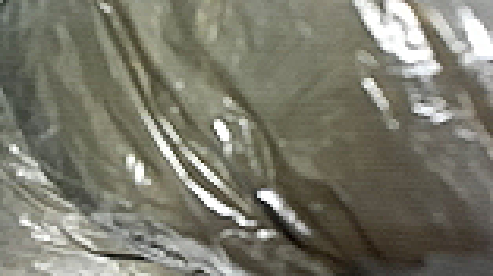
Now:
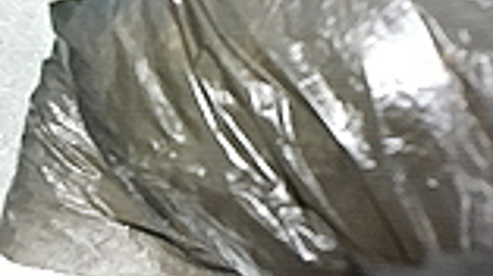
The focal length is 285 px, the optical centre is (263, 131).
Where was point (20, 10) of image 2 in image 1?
out of view
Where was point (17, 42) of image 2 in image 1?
out of view
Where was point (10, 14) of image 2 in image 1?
out of view
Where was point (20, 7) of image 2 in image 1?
out of view
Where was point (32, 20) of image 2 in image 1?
out of view
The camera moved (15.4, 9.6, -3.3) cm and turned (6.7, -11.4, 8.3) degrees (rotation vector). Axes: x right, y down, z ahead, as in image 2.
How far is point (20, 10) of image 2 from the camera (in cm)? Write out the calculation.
In image 1: out of view, so can't triangulate
Depth ≈ 64.1 cm
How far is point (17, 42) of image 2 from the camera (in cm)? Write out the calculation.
In image 1: out of view, so can't triangulate
Depth ≈ 63.4 cm
